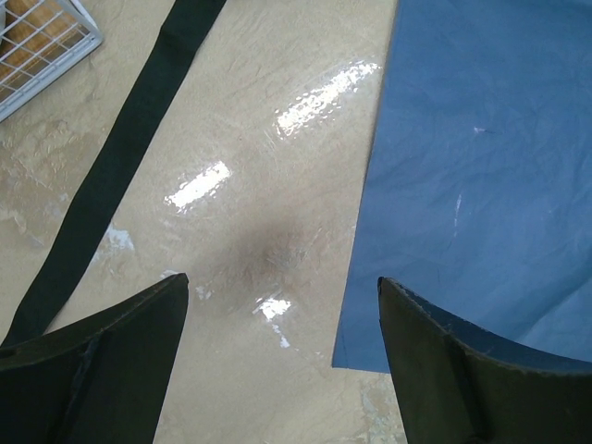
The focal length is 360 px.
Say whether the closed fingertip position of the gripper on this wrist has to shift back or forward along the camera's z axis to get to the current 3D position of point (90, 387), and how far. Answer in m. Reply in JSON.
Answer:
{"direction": "back", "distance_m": 0.070}

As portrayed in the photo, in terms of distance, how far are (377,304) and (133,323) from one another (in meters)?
0.184

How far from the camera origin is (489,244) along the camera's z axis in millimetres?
251

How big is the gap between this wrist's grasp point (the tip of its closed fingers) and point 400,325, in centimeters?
5.2

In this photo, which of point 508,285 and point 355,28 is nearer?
point 355,28

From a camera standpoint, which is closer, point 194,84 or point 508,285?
point 194,84

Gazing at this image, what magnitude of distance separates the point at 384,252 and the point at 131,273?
16.9 cm

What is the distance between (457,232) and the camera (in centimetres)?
24.9

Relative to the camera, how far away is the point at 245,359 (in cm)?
24.9

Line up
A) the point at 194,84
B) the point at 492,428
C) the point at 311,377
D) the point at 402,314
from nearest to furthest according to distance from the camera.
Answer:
the point at 492,428, the point at 402,314, the point at 194,84, the point at 311,377

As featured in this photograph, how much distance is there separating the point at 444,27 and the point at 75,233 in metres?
0.273

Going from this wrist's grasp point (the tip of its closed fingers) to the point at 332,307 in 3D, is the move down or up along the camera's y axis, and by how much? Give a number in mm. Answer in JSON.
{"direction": "down", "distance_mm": 33}

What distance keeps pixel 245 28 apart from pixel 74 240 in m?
0.173

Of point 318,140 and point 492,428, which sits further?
point 318,140

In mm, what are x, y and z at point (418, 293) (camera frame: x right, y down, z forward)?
(82, 48, 252)

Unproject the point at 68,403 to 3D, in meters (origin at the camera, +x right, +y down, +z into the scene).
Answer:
(-0.046, 0.036, 0.071)

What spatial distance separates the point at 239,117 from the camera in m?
0.229

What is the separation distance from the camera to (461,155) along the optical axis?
0.795 ft

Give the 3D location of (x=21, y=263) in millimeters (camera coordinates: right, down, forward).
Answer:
(-181, 25, 230)

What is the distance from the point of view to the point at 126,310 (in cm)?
10.3

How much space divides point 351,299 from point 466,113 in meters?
0.147

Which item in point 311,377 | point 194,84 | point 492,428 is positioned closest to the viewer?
point 492,428

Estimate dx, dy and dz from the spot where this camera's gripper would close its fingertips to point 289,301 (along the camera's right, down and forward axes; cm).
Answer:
(-0.1, 2.7, 9.8)

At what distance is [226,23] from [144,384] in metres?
0.207

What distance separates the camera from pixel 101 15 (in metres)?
0.216

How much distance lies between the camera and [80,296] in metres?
0.235

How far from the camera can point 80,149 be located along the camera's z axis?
0.224m
